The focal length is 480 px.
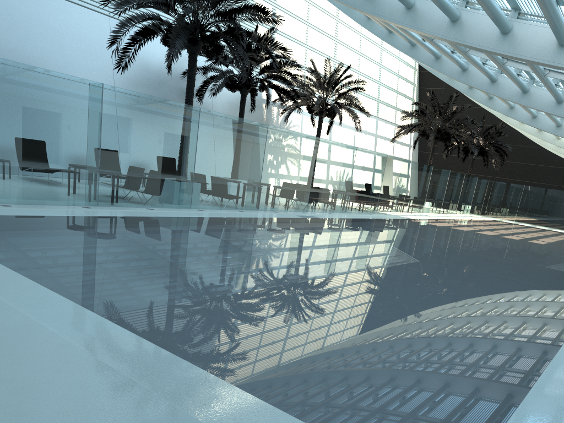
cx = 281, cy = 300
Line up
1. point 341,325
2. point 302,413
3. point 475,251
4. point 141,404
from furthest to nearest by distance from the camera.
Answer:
point 475,251, point 341,325, point 302,413, point 141,404

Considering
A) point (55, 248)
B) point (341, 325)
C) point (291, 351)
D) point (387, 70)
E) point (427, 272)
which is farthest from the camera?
point (387, 70)

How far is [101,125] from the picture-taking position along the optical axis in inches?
418

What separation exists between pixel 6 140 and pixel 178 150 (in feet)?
13.9

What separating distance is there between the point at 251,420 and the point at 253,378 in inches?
25.9

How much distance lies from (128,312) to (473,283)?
670 centimetres

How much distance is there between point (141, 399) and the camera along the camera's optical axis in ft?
10.1

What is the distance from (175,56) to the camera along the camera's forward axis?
1170 centimetres

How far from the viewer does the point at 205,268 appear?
6979mm

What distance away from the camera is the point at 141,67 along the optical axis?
1847 centimetres

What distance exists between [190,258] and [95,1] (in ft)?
47.5

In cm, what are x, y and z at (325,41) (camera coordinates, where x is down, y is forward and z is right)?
(-1527, 2829, 258)

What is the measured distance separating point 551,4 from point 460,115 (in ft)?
115

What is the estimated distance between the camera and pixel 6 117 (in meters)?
9.08

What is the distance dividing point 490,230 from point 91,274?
2191cm

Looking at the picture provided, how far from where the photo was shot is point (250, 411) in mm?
3207

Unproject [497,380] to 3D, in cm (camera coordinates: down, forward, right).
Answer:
(73, 444, 199)

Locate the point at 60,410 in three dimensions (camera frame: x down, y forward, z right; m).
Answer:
(0.64, 2.82, -1.30)

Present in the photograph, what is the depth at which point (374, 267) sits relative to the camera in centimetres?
904

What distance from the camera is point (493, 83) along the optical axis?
13786mm

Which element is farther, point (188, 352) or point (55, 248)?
point (55, 248)

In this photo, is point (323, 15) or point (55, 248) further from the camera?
point (323, 15)

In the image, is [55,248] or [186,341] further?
[55,248]
